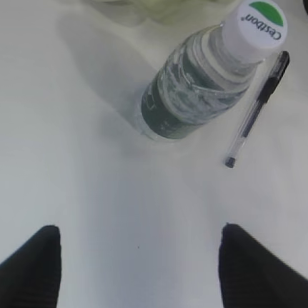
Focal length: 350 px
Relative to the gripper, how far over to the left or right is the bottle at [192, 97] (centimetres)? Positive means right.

3.7

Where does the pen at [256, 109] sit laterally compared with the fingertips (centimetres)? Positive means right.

12.8

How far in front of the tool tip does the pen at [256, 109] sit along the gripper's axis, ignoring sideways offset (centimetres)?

27.7

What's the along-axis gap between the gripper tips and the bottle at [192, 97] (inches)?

5.7

